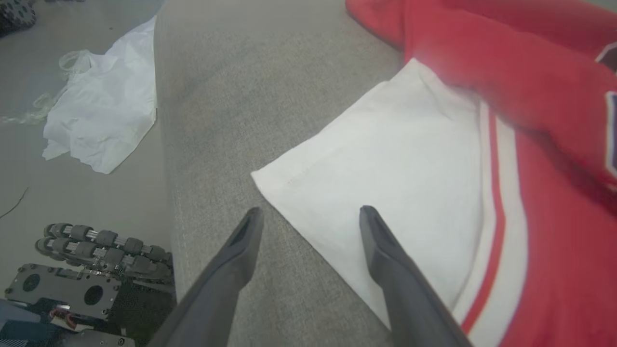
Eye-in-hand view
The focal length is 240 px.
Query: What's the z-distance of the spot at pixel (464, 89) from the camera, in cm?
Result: Roughly 14.1 centimetres.
